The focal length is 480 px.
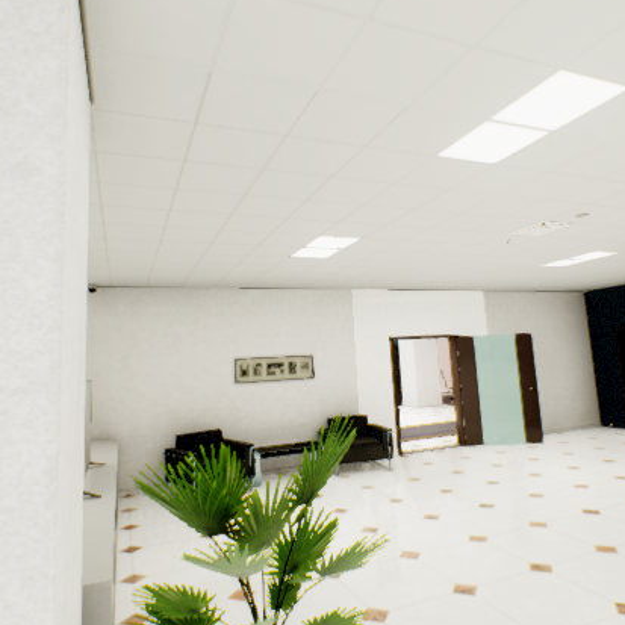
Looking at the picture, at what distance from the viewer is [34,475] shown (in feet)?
4.13

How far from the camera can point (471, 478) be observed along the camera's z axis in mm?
6804

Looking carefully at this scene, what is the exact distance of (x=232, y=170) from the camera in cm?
317

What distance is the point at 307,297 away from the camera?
8479 millimetres

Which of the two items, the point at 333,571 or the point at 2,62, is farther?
the point at 333,571

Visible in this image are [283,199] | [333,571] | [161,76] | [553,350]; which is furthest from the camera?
[553,350]

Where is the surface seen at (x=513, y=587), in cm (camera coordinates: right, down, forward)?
(149, 203, 362)

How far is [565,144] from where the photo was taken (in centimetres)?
298

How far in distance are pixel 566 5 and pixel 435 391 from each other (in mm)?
16025

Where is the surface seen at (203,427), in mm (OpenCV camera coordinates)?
(-1669, 1759, 7626)

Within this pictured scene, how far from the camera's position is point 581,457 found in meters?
7.69

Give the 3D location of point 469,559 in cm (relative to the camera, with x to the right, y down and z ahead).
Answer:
(135, 209, 417)

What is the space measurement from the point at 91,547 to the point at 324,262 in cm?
428

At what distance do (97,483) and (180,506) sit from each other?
120 inches

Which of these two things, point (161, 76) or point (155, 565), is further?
point (155, 565)

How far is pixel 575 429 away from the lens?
1034 centimetres

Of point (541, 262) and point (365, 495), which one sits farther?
point (541, 262)

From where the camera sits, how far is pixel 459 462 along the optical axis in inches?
311

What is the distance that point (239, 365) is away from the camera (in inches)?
312

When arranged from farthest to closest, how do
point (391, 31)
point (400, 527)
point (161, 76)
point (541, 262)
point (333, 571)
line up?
point (541, 262) → point (400, 527) → point (161, 76) → point (391, 31) → point (333, 571)

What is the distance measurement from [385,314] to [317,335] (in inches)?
56.2

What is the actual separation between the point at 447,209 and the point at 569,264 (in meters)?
4.08

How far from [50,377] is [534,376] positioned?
9.32m
